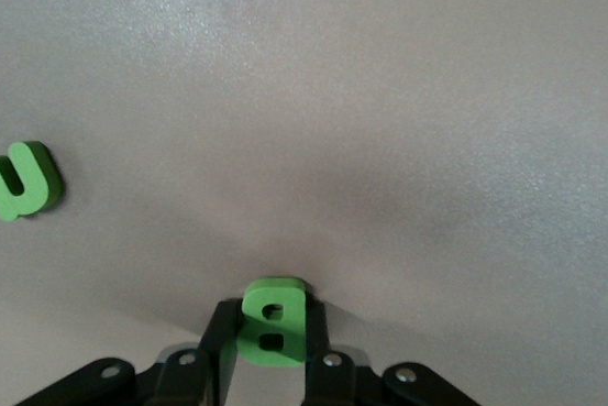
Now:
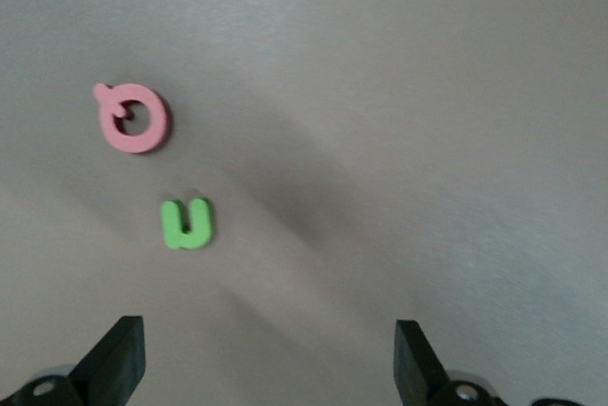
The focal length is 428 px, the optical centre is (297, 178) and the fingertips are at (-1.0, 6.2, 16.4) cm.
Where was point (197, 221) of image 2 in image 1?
[26, 173]
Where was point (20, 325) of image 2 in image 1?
out of view
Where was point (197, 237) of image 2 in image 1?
[33, 196]
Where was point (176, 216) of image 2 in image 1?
[0, 176]
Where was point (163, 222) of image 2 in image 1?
out of view
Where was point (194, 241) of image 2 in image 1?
[31, 203]
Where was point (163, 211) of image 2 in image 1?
out of view
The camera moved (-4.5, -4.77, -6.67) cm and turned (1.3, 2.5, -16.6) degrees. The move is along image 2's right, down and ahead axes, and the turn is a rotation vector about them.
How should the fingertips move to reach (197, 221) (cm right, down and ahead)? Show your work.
Same point in image 1: (26, 173)
Lens distortion: small
Without the rotation = (26, 173) rotated by (-1.3, -2.5, 16.6) degrees = (12, 101)
Shift in x = 12 - 197 = -185 px
Pixels from centre = 12 - 297 = -285 px
Depth = (focal length * move right - pixels from centre * move ahead) / shift = (428 * (-4.5) - (-285) * (-6.67)) / (-185) = (-1926 - 1900.95) / (-185) = -3826.95 / (-185) = 20.7 cm
Right of the camera = (x - centre x) * depth / focal length = (197 - 297) * 20.7 / 428 = -4.8 cm
Down from the camera = (y - centre y) * depth / focal length = (221 - 178) * 20.7 / 428 = 2.1 cm
From the fingertips = (right, down, depth) - fingertips = (-4.8, 2.1, 20.7) - (-1.0, 6.2, 16.4) = (-3.8, -4.1, 4.3) cm
Between the fingers? no
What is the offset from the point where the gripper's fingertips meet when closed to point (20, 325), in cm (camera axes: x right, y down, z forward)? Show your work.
Same point in image 1: out of view, so can't triangulate
Depth by eye: about 23.2 cm
Right of the camera: about -15.2 cm
Down from the camera: about 8.1 cm
From the fingertips = (right, down, depth) - fingertips = (-15.2, 8.1, 23.2) - (-1.0, 6.2, 16.4) = (-14.2, 1.9, 6.8) cm
Between the fingers? no
